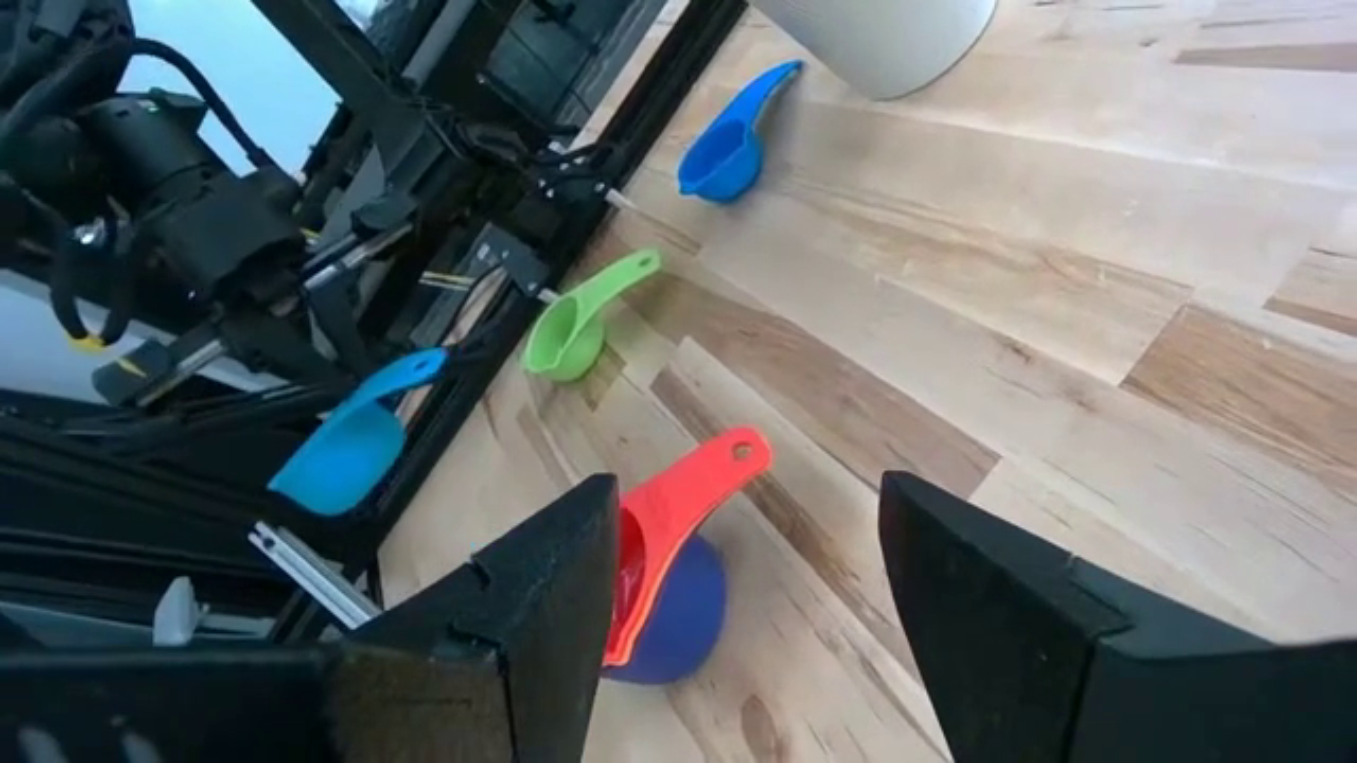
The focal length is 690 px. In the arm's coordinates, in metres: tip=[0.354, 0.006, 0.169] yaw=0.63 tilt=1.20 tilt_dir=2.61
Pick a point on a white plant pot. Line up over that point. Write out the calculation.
White plant pot: at (887, 43)
Spot straight below the gripper: (1144, 703)
Error right in the picture ≈ 0.010 m, after correcting for the viewing angle (in raw pixels, the point is left of the landing spot)
Error up in the picture ≈ 0.322 m
Picture right, in the arm's axes = (cos(yaw), sin(yaw)) = (cos(0.63), sin(0.63)) = (0.808, 0.589)
Picture up, in the arm's axes = (-sin(yaw), cos(yaw)) = (-0.589, 0.808)
Move = error right × picture right + error up × picture up = 0.010 × (0.808, 0.589) + 0.322 × (-0.589, 0.808) = (-0.182, 0.266) m
Goal = tip + move = (0.354, 0.006) + (-0.182, 0.266) = (0.172, 0.272) m
Distance to move = √((-0.182)² + 0.266²) = 0.322 m
Already lined up (within 0.02 m)? 0.322 ≥ 0.02, so no
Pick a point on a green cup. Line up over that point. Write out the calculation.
Green cup: at (562, 352)
Spot straight below the gripper: (1144, 703)
Error right in the picture ≈ -0.277 m
Error up in the picture ≈ 0.277 m
Picture right, in the arm's axes = (cos(yaw), sin(yaw)) = (cos(0.63), sin(0.63)) = (0.808, 0.589)
Picture up, in the arm's axes = (-sin(yaw), cos(yaw)) = (-0.589, 0.808)
Move = error right × picture right + error up × picture up = -0.277 × (0.808, 0.589) + 0.277 × (-0.589, 0.808) = (-0.387, 0.061) m
Goal = tip + move = (0.354, 0.006) + (-0.387, 0.061) = (-0.033, 0.067) m
Distance to move = √((-0.387)² + 0.061²) = 0.392 m
Already lined up (within 0.02 m)? 0.392 ≥ 0.02, so no
